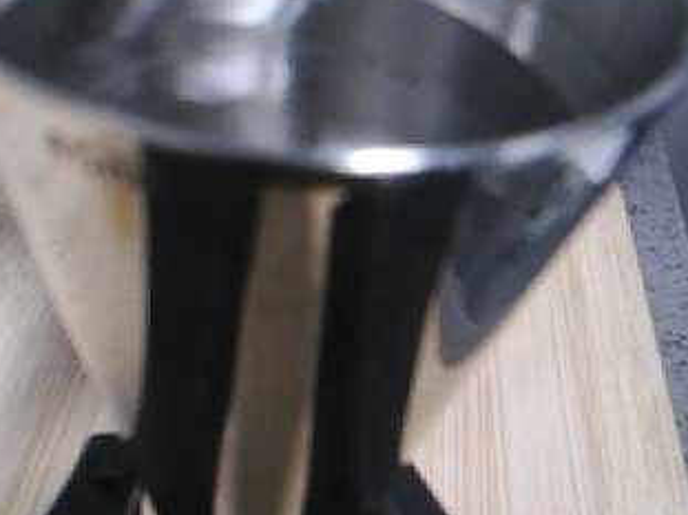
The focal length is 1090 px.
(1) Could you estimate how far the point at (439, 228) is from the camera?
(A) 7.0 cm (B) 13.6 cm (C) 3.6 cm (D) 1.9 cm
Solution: A
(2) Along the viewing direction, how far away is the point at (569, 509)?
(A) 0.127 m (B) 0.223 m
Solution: B
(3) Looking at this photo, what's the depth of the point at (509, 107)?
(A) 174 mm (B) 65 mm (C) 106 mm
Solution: C
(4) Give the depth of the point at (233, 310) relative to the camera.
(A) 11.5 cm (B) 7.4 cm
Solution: B
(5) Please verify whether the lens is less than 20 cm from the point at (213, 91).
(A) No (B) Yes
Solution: B
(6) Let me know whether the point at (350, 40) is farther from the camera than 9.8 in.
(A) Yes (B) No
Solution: B
